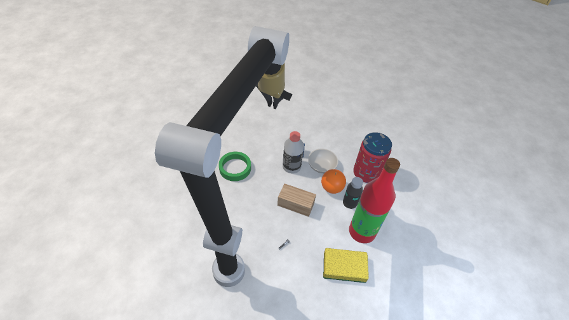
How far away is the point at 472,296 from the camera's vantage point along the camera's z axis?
90.7 centimetres

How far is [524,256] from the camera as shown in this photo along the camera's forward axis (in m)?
0.983

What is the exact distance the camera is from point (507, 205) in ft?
3.562

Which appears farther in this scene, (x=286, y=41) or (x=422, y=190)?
(x=422, y=190)

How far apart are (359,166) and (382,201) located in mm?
258

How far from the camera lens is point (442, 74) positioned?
1.476 metres

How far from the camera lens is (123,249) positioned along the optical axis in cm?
93.9

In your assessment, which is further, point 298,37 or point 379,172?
point 298,37

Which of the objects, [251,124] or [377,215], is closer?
[377,215]

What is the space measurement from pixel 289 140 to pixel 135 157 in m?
0.486

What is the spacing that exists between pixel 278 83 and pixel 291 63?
0.723m

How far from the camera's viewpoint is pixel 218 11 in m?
1.699

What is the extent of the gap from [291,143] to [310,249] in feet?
0.977

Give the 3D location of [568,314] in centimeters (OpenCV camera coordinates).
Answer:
(69.6, 37.9, 89.0)

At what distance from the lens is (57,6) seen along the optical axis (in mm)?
1653

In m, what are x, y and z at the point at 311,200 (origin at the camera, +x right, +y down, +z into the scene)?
(0.075, 0.113, 1.006)

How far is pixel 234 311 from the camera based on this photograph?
0.856 m

